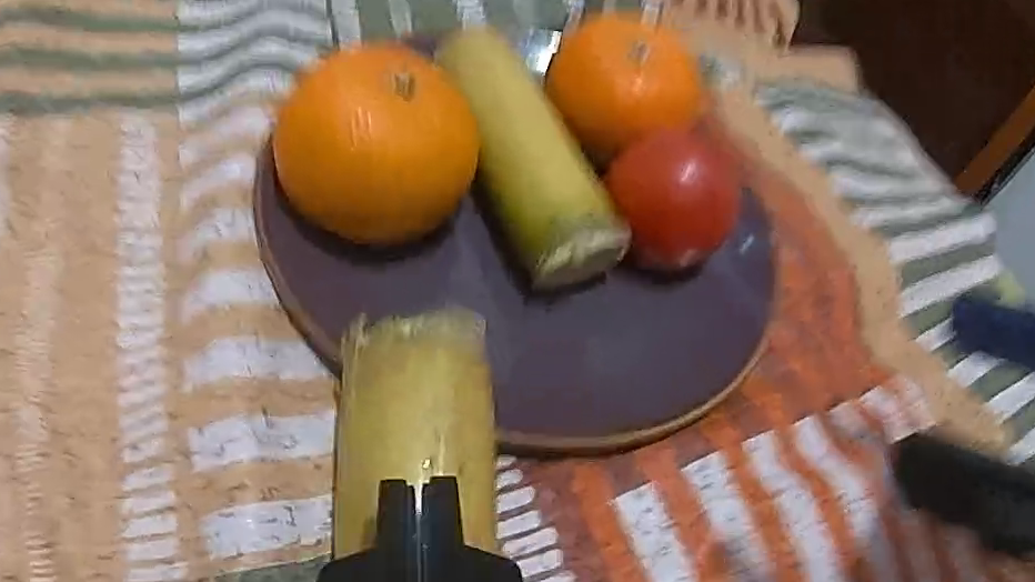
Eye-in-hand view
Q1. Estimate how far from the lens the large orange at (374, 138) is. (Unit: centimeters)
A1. The large orange at (374, 138) sits about 19.6 cm away.

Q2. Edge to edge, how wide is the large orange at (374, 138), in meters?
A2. Somewhere near 0.062 m.

